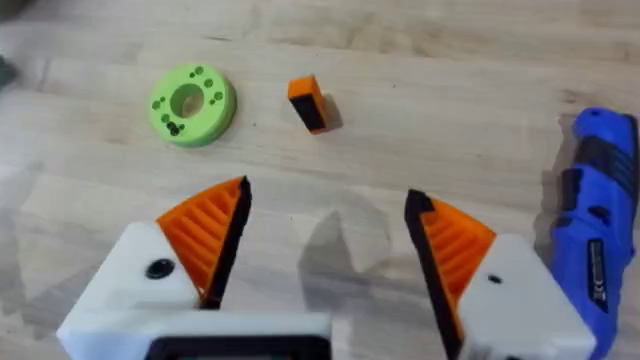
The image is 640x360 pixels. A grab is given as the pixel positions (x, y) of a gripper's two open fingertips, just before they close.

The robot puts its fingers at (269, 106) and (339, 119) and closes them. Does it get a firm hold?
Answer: Yes

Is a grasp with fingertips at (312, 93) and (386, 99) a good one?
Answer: No

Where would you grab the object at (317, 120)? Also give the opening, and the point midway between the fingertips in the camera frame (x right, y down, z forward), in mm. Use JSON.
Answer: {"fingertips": [[283, 106], [333, 93]], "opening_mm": 44, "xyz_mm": [-14, -63, 312]}

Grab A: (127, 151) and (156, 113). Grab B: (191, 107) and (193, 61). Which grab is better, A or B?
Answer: B

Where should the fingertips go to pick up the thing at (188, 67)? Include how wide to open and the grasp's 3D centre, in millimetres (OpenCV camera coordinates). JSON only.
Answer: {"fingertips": [[161, 147], [192, 110]], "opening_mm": 50, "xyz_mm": [-155, -48, 385]}

